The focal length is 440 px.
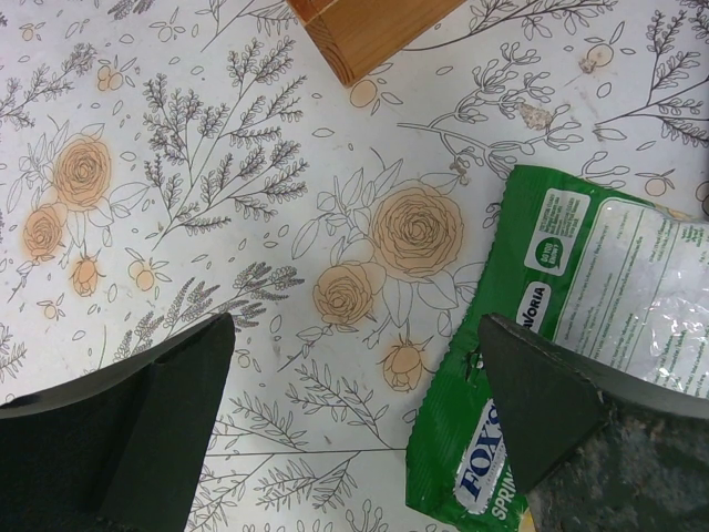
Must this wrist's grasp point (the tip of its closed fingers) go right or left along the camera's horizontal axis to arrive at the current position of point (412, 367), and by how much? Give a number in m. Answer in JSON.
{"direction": "right", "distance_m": 0.023}

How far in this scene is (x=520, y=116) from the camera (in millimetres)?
172

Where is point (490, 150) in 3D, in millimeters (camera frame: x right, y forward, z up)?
(53, 174, 49)

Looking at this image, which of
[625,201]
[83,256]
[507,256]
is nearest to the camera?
[625,201]

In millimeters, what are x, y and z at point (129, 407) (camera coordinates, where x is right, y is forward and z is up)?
(-44, 83, -26)

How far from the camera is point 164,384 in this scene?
0.319 feet

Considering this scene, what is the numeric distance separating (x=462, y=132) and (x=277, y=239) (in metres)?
0.09

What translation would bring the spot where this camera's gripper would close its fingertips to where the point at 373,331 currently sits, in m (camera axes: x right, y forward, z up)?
(0.007, 0.035, -0.007)

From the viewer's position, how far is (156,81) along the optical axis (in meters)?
0.22

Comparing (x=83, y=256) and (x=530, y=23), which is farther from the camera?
(x=83, y=256)

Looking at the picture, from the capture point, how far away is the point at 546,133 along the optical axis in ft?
0.55

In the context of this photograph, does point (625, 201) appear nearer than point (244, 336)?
Yes

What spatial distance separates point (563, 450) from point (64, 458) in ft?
0.30

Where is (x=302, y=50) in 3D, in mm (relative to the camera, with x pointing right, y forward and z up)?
(-26, 199, 102)

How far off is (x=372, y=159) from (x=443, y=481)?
13.2 centimetres

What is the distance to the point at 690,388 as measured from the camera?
12.7 cm

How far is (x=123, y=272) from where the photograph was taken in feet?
0.72

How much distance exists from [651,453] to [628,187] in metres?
0.13

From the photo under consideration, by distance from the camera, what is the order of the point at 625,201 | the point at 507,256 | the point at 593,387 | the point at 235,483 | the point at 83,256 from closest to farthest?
the point at 593,387 < the point at 625,201 < the point at 507,256 < the point at 235,483 < the point at 83,256

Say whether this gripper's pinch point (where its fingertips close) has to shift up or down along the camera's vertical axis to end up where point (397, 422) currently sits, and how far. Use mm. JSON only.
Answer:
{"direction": "down", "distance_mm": 44}

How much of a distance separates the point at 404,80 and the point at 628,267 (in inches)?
4.53

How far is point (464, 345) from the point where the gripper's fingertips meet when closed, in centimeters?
4.8

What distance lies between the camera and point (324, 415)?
0.19 meters

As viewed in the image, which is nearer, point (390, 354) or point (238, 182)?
point (390, 354)

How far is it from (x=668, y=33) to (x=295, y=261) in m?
0.17

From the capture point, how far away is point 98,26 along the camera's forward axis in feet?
0.76

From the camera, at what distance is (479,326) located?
0.502 ft
